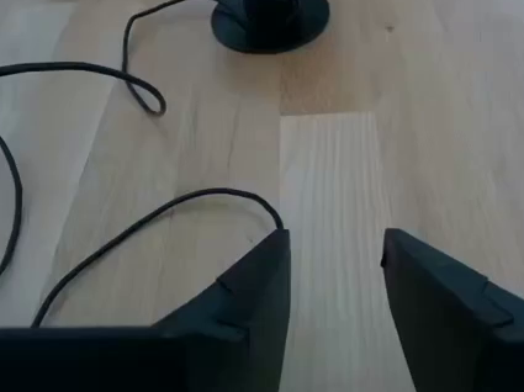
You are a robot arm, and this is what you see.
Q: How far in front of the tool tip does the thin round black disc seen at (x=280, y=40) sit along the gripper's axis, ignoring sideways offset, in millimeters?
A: Roughly 134 mm
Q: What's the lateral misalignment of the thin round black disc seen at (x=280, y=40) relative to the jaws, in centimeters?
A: Left by 2.2 cm
